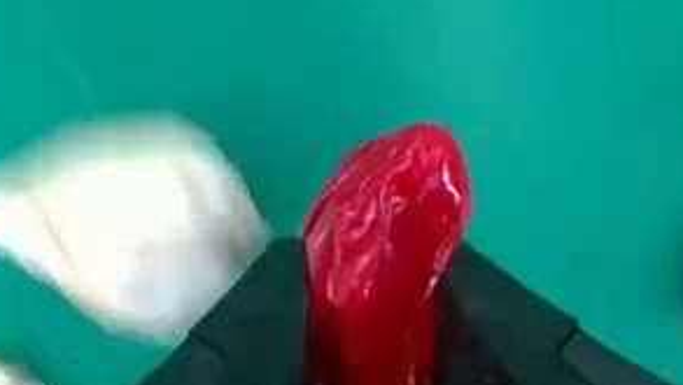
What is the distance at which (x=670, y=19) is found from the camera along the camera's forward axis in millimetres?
170

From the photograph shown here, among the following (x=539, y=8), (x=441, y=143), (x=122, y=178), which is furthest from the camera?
(x=539, y=8)

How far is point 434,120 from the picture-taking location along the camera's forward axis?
0.171 metres

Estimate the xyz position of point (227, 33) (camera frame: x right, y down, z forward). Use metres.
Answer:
(-0.026, -0.036, 0.169)

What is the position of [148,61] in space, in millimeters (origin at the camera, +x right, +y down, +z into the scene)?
(-45, -30, 169)

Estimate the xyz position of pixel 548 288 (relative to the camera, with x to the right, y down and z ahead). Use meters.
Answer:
(0.045, 0.021, 0.174)

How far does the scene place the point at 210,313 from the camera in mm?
79

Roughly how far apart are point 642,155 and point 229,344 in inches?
5.02

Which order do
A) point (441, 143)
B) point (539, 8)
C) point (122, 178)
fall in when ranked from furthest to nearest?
point (539, 8), point (122, 178), point (441, 143)

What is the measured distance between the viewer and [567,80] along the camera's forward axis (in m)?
0.170

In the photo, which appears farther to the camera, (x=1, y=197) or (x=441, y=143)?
(x=1, y=197)

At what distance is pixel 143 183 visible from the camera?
0.139 meters

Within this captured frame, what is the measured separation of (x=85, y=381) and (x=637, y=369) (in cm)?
13.8

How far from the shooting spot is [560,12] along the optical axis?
169 millimetres

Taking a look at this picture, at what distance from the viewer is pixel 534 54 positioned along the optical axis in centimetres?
17.0

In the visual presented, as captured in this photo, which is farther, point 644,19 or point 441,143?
point 644,19

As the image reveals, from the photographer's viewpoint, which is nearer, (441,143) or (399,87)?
(441,143)

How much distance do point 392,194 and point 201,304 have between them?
68 millimetres

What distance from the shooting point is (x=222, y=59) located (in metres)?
0.169

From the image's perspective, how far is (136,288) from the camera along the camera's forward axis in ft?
0.458

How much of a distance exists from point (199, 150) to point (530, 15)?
0.079m

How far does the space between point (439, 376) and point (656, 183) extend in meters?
0.105
